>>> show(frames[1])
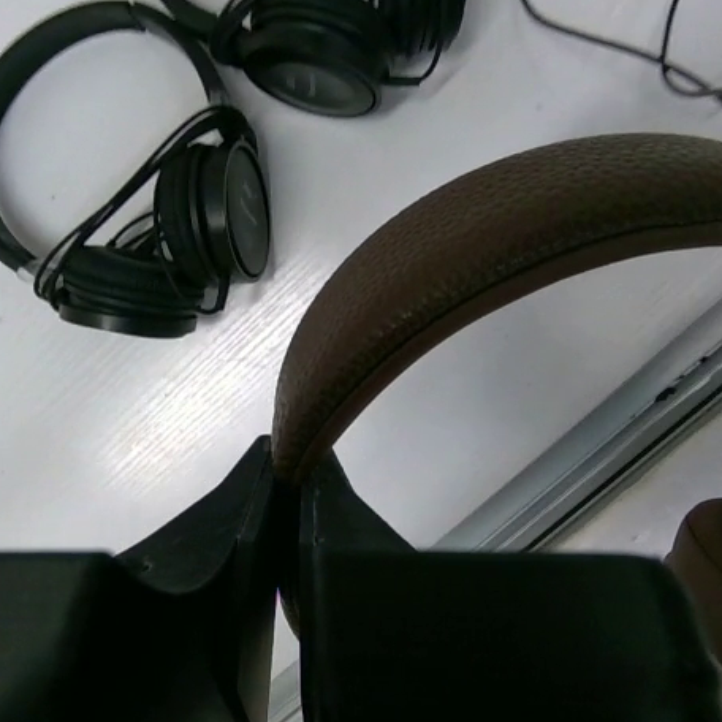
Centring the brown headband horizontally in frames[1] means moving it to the left.
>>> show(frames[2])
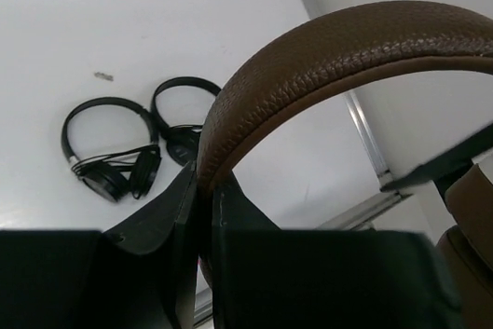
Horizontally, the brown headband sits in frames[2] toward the right.
